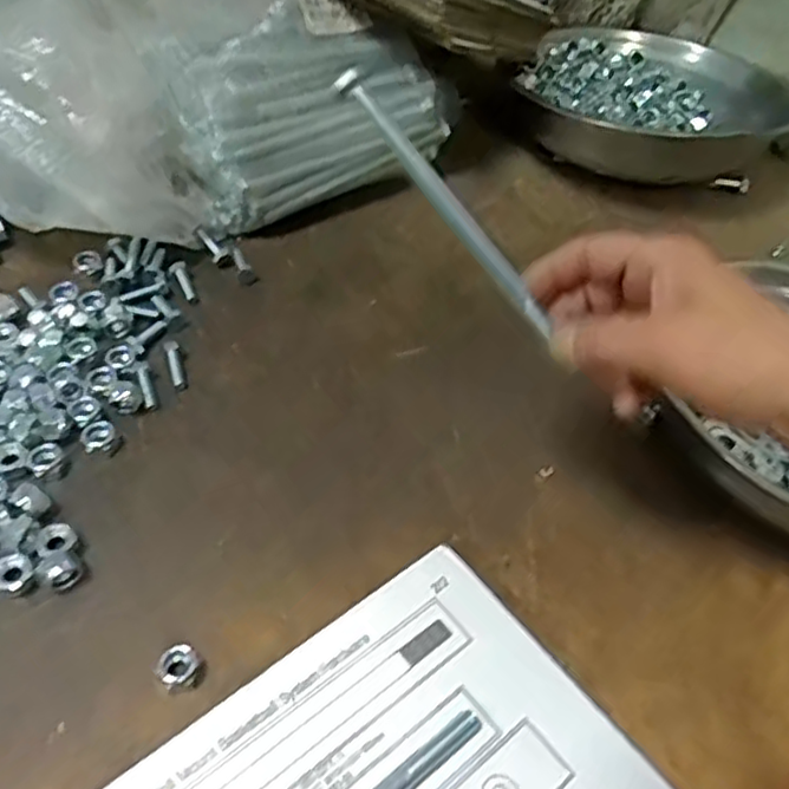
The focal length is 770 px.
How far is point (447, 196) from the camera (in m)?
0.344
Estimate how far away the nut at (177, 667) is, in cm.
35.3
